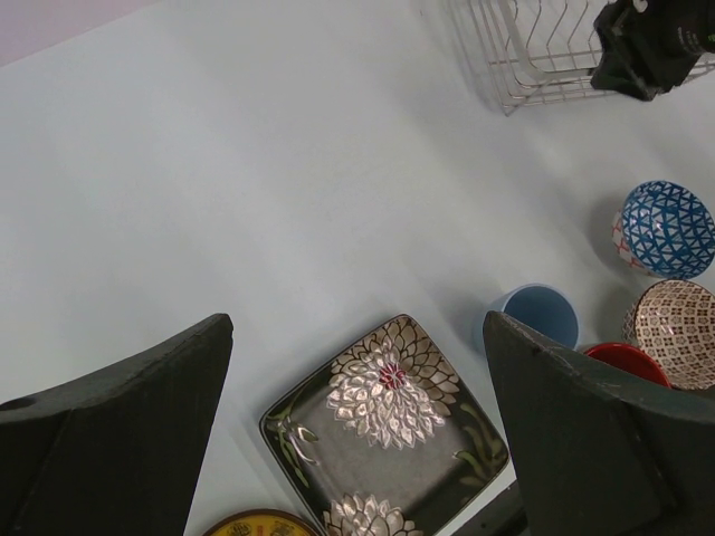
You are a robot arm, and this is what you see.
Query: Which side should I shove the light-blue cup from, right or left, so it slides out of the frame across the more distant side edge?
Result: right
Query: If a vertical line through the gripper splits the frame and I delete the piece holding the light-blue cup, is it the right or left piece that gets deleted?
Result: right
